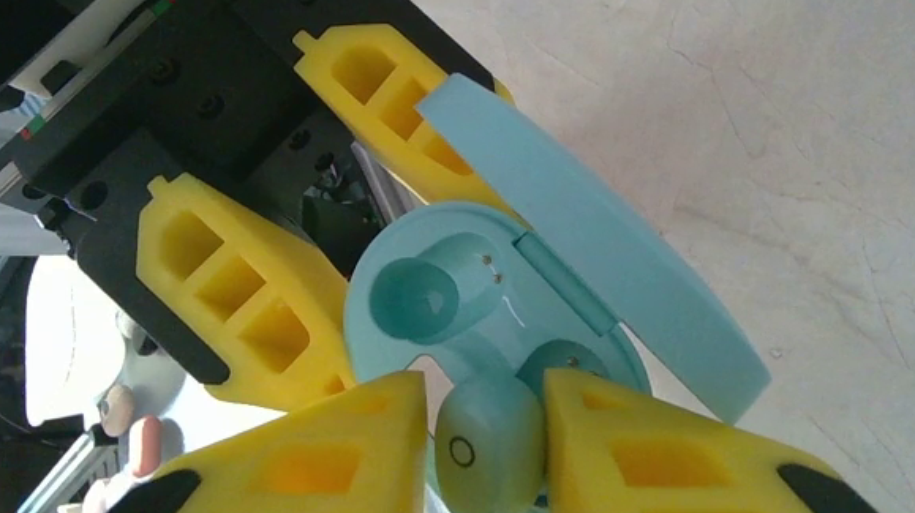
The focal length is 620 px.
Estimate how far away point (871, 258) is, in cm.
29.8
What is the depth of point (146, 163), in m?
0.117
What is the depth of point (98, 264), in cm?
11.2
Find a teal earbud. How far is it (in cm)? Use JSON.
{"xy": [490, 444], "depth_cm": 7.9}
